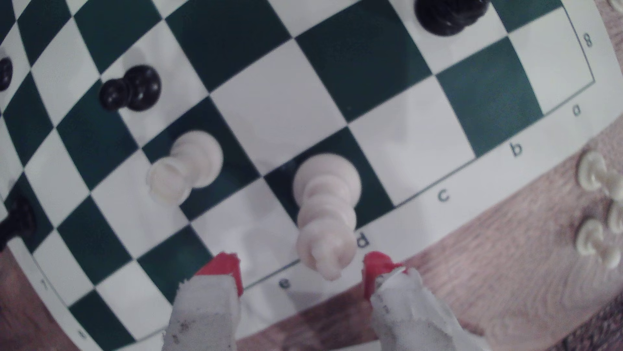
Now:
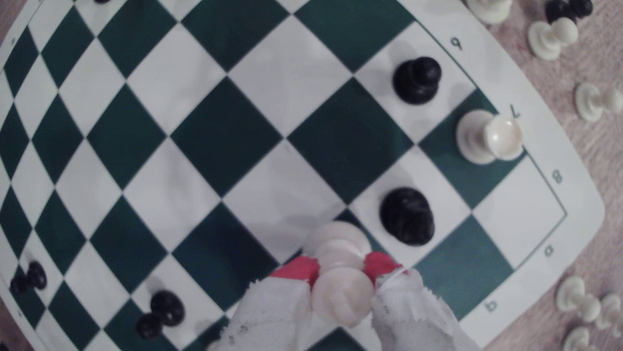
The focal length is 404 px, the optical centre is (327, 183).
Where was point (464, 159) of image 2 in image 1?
out of view
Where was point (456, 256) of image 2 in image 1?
[488, 76]
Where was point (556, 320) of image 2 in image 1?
[575, 199]
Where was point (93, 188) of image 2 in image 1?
out of view
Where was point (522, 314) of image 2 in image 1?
[544, 174]
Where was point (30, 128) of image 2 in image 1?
out of view
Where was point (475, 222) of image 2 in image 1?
[511, 47]
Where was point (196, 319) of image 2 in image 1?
[167, 107]
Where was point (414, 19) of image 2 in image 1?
out of view
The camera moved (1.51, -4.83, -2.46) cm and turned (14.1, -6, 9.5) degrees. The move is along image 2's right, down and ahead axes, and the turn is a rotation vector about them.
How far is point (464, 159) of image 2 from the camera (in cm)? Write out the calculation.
Match in image 1: out of view, so can't triangulate
Estimated depth ~ 15.5 cm
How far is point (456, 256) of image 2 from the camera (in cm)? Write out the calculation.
Match in image 1: (488, 76)
Lens distortion: too large to triangulate
Estimated depth ~ 15.9 cm
